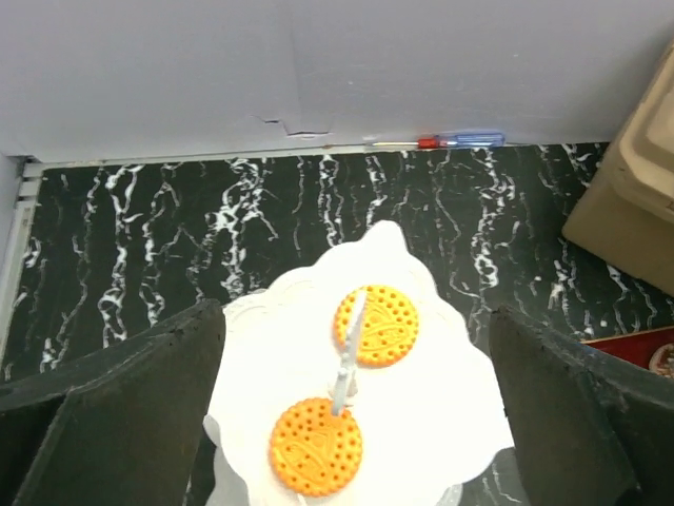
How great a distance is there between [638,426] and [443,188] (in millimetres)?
554

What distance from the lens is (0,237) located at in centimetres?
60.2

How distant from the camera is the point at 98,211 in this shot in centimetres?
59.5

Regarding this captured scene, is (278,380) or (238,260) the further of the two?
(238,260)

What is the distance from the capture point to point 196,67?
0.52m

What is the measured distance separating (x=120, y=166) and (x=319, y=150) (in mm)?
266

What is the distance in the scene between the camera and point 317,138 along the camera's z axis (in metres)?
0.63

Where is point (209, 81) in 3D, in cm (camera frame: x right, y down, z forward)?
(-14.8, -19.9, 53.9)

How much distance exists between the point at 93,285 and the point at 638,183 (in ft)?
1.94

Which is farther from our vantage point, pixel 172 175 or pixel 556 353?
pixel 172 175

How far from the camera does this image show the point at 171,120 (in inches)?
23.22

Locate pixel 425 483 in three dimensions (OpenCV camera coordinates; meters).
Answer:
(0.046, 0.118, 0.230)

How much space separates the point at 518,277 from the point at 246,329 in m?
0.39

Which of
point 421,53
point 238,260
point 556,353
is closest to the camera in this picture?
point 556,353

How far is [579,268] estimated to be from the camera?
54.6 cm

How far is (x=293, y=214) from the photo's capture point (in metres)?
0.59

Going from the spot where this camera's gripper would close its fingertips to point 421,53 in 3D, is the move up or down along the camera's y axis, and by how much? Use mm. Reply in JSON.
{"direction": "up", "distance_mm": 247}

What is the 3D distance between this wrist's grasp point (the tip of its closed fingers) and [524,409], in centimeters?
6.0

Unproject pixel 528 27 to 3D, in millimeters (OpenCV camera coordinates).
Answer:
(209, -245, 484)

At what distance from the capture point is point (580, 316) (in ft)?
1.71

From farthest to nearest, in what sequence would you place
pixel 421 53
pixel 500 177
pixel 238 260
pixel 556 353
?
pixel 500 177 > pixel 238 260 > pixel 421 53 > pixel 556 353

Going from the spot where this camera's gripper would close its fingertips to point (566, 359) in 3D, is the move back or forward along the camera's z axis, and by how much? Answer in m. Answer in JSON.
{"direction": "back", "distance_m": 0.058}

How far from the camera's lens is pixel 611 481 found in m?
0.07

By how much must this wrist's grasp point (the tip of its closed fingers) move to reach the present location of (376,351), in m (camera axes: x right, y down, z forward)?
(0.016, 0.035, 0.102)

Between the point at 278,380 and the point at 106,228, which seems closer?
the point at 278,380

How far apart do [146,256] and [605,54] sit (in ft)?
1.95

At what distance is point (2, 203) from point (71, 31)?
27.7 centimetres
